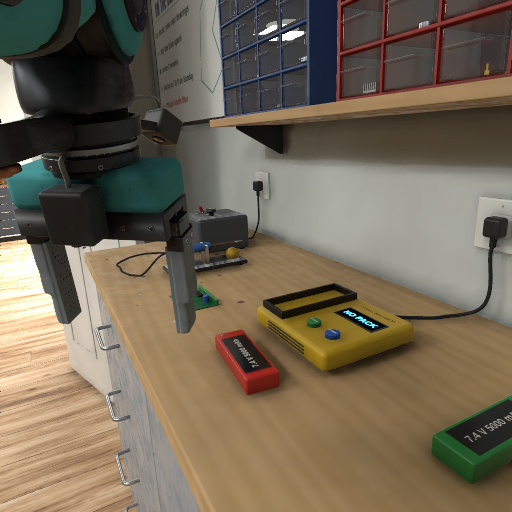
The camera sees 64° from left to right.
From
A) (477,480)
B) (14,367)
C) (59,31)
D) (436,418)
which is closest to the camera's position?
(59,31)

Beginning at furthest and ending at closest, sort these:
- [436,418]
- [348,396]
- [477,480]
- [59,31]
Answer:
[348,396], [436,418], [477,480], [59,31]

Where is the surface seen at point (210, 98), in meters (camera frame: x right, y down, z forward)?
(-0.170, -0.588, 1.533)

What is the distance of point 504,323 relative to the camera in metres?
0.672

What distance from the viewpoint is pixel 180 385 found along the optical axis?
540 millimetres

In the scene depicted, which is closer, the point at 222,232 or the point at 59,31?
the point at 59,31

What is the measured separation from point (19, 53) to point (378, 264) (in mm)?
830

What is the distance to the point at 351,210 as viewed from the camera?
3.150 feet

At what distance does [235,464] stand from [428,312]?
0.468m

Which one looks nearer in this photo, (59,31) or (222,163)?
(59,31)

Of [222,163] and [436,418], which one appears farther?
[222,163]

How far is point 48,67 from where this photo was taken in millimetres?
235

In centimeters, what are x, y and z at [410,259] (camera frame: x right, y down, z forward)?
(31.1, 0.7, 82.6)

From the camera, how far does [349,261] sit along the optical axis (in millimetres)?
997

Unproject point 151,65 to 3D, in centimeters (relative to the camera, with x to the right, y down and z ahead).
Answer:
(-54.7, -99.7, 215.1)

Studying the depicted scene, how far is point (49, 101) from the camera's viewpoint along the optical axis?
0.769ft

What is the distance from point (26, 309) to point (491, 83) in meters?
3.393

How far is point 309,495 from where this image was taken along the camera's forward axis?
1.205 ft

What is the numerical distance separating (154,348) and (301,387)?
0.246m

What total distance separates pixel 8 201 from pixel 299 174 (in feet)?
17.285

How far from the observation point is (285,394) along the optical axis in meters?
0.512

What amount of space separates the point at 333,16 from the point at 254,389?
670 mm

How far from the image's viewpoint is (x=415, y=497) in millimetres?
361
